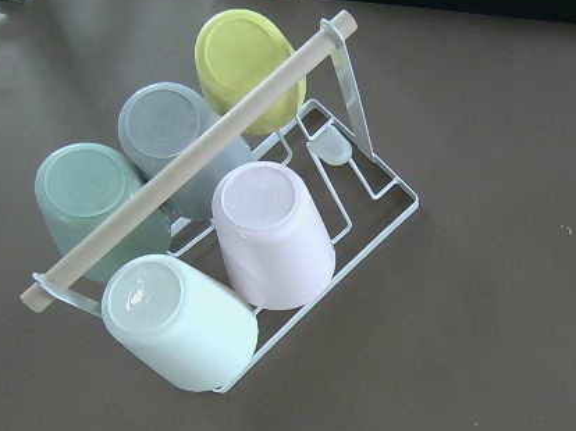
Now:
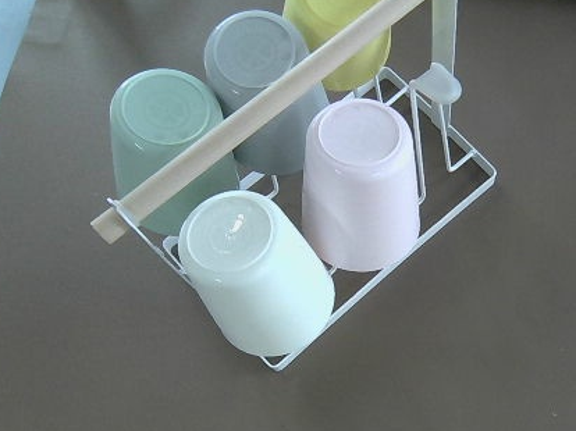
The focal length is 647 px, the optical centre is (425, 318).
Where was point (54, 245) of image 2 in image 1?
[15, 284]
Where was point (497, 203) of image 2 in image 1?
[421, 226]
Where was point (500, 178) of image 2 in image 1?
[423, 202]
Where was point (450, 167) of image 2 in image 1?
[373, 196]
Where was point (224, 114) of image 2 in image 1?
[140, 182]
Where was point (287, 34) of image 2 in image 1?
[191, 104]
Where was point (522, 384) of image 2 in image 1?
[445, 397]
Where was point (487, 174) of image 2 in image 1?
[411, 198]
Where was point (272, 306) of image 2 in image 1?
[190, 356]
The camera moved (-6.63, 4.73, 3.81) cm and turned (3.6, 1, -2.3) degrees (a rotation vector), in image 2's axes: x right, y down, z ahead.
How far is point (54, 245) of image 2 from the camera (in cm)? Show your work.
In image 1: (15, 284)
Lens distortion: small
Corrected for the turn = (15, 284) rotated by (-3.6, -1, 2.3) degrees = (1, 308)
Shift in y = 308 - 245 = 63 px
Pixels from centre = 308 - 318 = -10 px
Depth = (focal length × move down - pixels from centre × move ahead) / shift = (647 × 4.73 - (-10) × 3.81) / 63 = (3060.31 - (-38.1)) / 63 = 3098.41 / 63 = 49.2 cm
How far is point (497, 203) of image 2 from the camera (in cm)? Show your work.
In image 1: (421, 226)
Lens distortion: small
Corrected for the turn = (421, 226) rotated by (-3.6, -1, 2.3) degrees = (413, 267)
Shift in x = 413 - 497 = -84 px
Pixels from centre = 413 - 425 = -12 px
Depth = (focal length × move right - pixels from centre × move ahead) / shift = (647 × (-6.63) - (-12) × 3.81) / (-84) = (-4289.61 - (-45.72)) / (-84) = -4243.89 / (-84) = 50.5 cm
